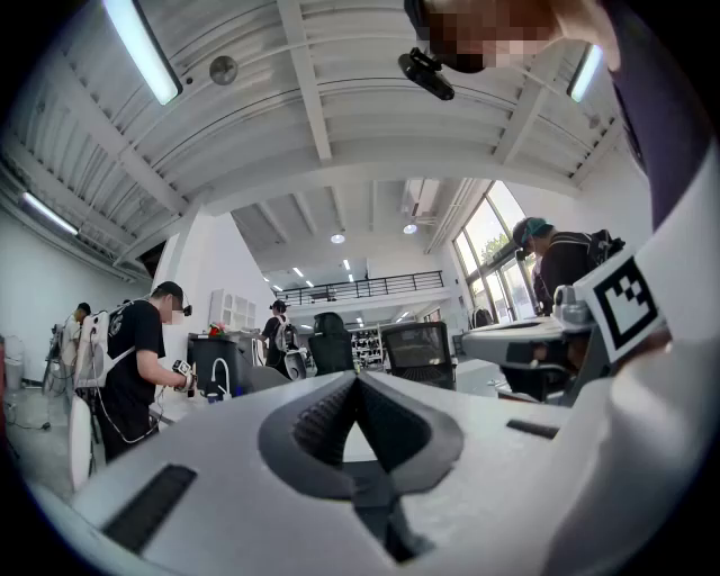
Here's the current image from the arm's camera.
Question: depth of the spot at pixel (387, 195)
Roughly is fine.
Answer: I'd estimate 194in.

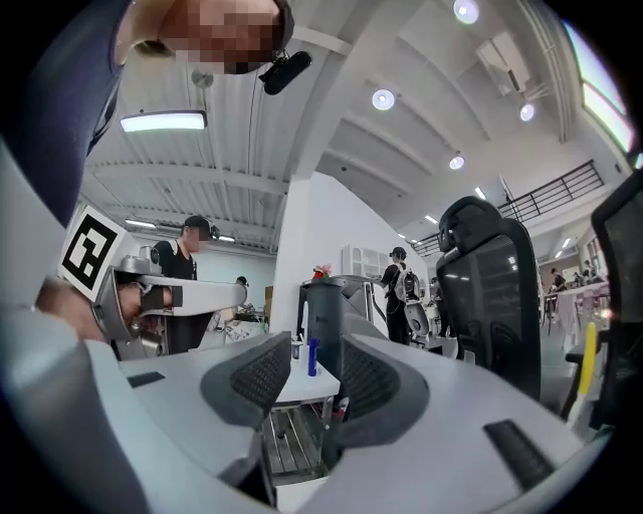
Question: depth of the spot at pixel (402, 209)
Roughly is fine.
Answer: I'd estimate 239in.

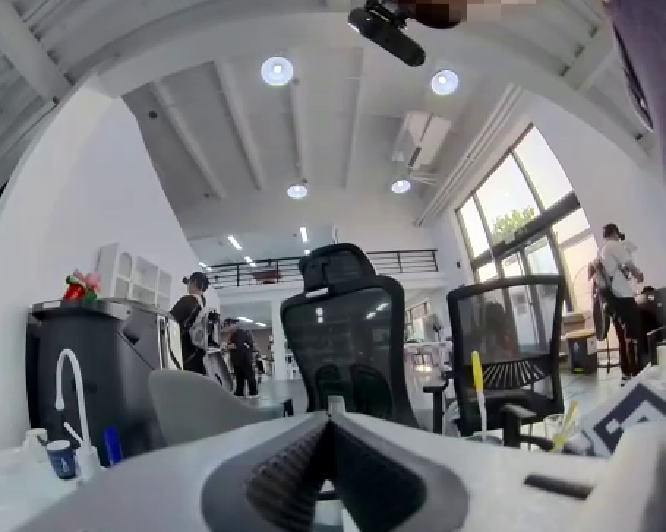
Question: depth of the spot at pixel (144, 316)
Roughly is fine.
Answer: I'd estimate 29in.

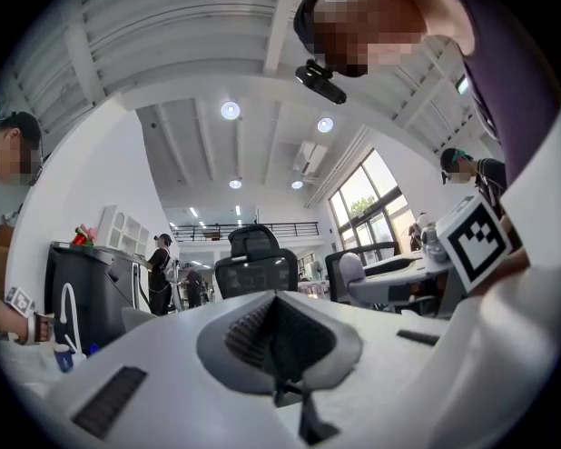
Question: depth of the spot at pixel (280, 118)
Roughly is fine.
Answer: I'd estimate 153in.

